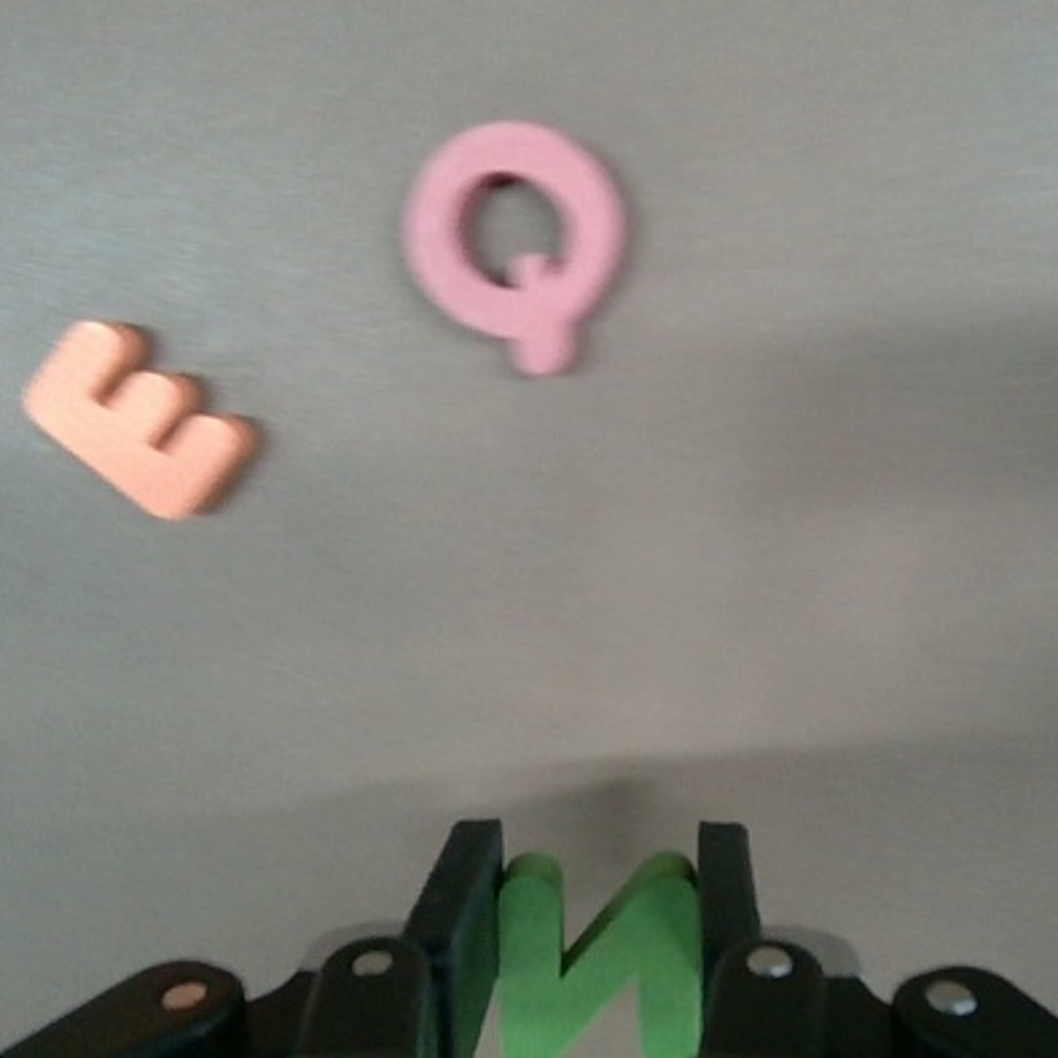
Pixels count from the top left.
[request] Moving the green letter @ column 643, row 938 toward the pink letter @ column 549, row 299: up or down, as seen in the picture?
[reply] Up
[request] Fingers open to 0.02 metres. Is the pink letter @ column 549, row 299 too wide for them? Yes or no?
[reply] Yes
